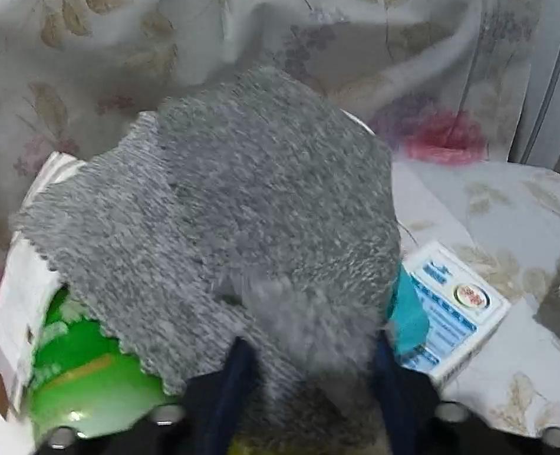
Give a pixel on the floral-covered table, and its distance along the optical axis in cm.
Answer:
(516, 380), 16.9 cm

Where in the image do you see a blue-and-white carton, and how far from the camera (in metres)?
(451, 315), 0.169 metres

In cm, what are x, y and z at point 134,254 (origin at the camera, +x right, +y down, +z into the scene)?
(-6.0, 1.0, 14.2)

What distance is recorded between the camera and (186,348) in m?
0.120

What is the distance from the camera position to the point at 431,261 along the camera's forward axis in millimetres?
197

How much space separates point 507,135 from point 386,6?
8.41 inches

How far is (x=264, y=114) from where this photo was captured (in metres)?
0.182

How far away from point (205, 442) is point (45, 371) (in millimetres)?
79

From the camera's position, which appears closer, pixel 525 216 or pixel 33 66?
pixel 33 66

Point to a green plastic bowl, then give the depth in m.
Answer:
(86, 386), 0.099 m

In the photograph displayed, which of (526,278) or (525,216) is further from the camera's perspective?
(525,216)

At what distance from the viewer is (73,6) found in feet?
0.563

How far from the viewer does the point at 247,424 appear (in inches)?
4.22

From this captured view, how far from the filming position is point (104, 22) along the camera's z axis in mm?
187

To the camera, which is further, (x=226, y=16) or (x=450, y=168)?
(x=450, y=168)

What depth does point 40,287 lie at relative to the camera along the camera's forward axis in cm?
12.8

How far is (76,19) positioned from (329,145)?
0.182m

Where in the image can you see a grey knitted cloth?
(239, 227)

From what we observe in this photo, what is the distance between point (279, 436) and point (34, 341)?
104mm

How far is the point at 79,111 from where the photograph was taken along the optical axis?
22.1 centimetres

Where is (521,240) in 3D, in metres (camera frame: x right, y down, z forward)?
(0.190, 0.007, 0.241)
